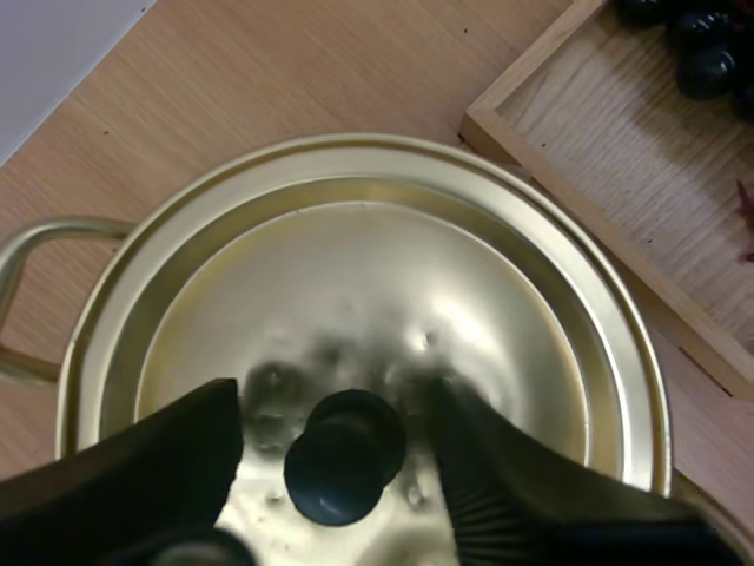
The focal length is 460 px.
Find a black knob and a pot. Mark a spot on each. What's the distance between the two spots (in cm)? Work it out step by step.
Black knob: pixel (349, 453), depth ≈ 9.9 cm
Pot: pixel (328, 264), depth ≈ 13.3 cm
Offset across the image ≈ 4.3 cm
Depth offset = 13.3 − 9.9 = 3.4 cm
Straight-line distance = √(offset across the image² + depth offset²) = √(4.3² + 3.4²) = 5.5 cm
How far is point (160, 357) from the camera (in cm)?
13.6
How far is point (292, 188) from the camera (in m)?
0.13
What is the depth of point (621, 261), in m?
0.17
